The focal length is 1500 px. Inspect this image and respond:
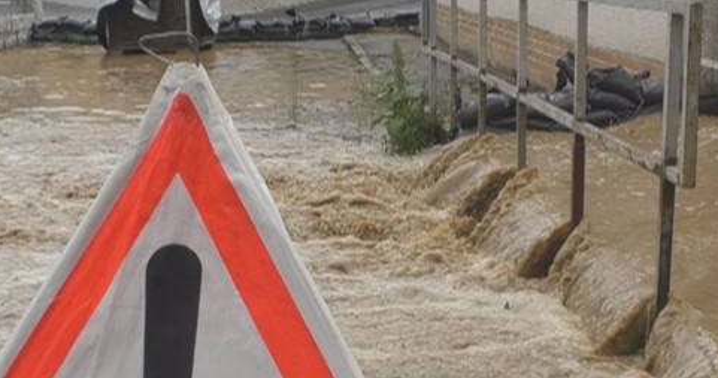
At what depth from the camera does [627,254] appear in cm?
627

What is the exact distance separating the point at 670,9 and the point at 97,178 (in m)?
6.01

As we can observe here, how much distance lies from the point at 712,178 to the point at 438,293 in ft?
5.16

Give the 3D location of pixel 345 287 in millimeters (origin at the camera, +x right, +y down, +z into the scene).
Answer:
(-64, 467, 7085)

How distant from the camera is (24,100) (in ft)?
51.2

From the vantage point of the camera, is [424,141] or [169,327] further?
[424,141]

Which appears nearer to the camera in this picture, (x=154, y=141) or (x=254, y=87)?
(x=154, y=141)

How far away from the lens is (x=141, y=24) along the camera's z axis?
21.7m

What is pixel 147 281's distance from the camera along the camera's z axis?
2276 millimetres

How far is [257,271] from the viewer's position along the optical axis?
227 cm

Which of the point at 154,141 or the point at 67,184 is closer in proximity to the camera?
the point at 154,141

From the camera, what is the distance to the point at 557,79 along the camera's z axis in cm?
1030

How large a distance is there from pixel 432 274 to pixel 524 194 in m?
0.87

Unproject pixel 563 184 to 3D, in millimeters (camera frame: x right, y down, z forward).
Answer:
(1090, -23, 7980)

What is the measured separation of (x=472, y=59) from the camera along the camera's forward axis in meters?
15.5

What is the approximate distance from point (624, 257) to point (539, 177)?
200 cm

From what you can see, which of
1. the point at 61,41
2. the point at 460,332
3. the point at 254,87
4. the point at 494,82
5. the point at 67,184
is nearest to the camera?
the point at 460,332

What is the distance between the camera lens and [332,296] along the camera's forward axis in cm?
688

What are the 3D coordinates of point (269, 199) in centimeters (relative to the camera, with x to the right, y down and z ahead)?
(-14, 2, 234)

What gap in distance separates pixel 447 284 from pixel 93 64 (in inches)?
517

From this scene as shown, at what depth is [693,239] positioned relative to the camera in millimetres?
6378

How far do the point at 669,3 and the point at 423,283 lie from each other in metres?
2.26

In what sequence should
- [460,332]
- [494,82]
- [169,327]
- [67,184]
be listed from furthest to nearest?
[67,184]
[494,82]
[460,332]
[169,327]
